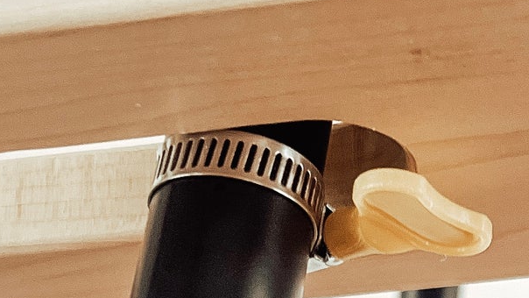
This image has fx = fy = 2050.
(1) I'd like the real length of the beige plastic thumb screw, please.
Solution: Approx. 28 mm
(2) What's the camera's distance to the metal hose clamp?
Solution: Approx. 322 mm
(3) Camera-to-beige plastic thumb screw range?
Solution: Approx. 350 mm
